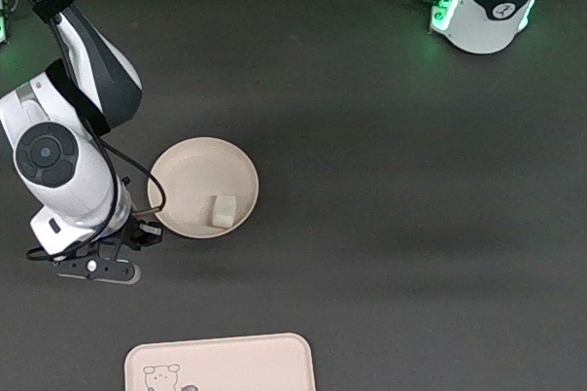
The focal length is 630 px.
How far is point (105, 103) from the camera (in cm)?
72.0
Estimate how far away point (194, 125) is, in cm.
119.9
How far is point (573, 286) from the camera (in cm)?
105.6
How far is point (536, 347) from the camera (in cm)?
102.5
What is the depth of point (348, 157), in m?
1.162
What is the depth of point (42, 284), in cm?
110.3
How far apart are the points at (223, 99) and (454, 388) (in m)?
0.653
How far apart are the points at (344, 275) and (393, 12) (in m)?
0.568
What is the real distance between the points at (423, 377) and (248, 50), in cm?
68.9
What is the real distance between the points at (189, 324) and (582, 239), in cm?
68.9
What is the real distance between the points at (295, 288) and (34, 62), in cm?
68.3
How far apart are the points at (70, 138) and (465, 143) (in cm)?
79.8
